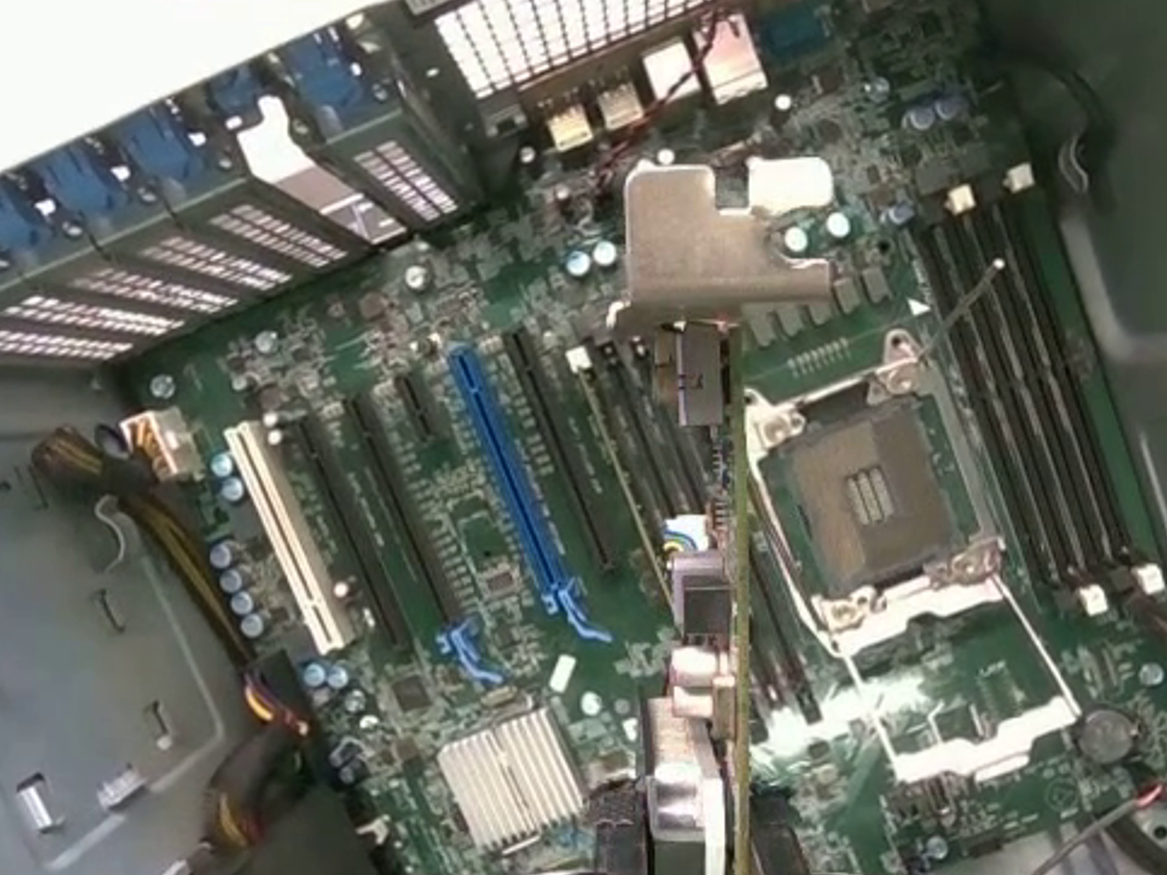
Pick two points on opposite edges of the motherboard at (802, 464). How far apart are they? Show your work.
True size ≈ 30.6 cm
Edge pixels: (302, 682), (1091, 339)
Apparent size = √((1091 − 302)² + (682 − 339)²) = 860 px
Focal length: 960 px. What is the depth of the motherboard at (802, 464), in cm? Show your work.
Distance from the camera = focal length × true size ÷ apparent size = 960 × 30.6 ÷ 860 = 34.2 cm
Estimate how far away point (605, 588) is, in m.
0.345
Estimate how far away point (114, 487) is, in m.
0.286
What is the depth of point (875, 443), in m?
0.334
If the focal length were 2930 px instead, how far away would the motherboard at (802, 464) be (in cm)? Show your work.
Distance from the camera = focal length × true size ÷ apparent size = 2930 × 30.6 ÷ 860 = 104.3 cm
